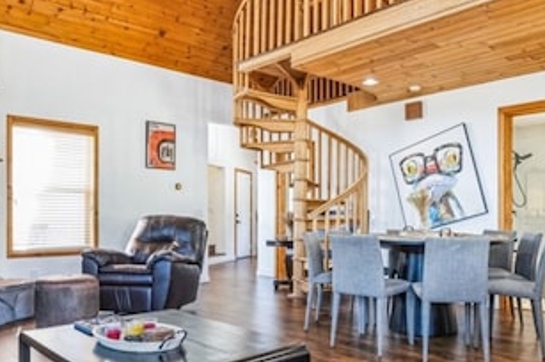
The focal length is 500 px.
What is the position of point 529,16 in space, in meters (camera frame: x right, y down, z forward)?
(1.81, -1.14, 3.51)

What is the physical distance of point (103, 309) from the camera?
4.70 m

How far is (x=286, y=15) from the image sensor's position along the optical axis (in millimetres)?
5009

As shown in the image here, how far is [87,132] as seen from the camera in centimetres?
608

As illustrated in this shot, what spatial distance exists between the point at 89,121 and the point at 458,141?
4.24 meters

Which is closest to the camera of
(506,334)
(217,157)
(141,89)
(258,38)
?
(506,334)

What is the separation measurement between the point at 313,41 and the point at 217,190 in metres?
5.87

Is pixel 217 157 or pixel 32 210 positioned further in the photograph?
pixel 217 157

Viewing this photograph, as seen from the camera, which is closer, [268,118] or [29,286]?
[29,286]

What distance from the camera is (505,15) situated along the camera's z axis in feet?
11.4

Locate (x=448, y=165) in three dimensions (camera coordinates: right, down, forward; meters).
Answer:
(1.97, -0.16, 5.51)

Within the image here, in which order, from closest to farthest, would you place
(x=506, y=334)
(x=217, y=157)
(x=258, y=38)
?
(x=506, y=334) → (x=258, y=38) → (x=217, y=157)

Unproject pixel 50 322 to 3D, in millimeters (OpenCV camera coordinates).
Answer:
(-1777, 1152, 4098)

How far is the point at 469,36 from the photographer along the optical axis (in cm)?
391

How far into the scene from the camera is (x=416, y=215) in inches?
229

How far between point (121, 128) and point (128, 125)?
4.3 inches

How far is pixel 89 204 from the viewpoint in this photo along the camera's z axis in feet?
20.0

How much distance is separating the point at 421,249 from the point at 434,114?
8.21ft

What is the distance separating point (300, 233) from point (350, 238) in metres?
2.31

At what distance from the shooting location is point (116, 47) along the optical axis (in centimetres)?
627

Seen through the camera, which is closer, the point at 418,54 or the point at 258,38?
the point at 418,54

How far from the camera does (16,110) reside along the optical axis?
557 centimetres

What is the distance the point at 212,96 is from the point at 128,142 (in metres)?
1.46
